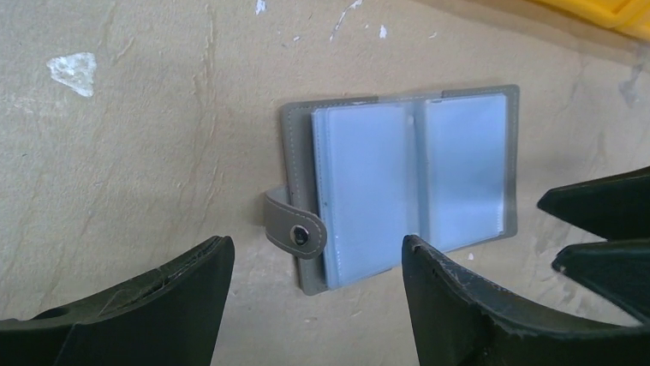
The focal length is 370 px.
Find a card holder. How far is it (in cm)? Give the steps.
Pixel: (401, 161)
Edges: (387, 99), (399, 256)
Apparent span = sqrt((399 - 387)^2 + (256 - 99)^2) = 157 px
True span: about 9.1 cm
Depth = focal length * true span / apparent span = 370 * 9.1 / 157 = 21.4 cm
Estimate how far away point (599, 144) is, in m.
0.319
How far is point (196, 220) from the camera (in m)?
0.174
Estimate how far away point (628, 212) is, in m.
0.180
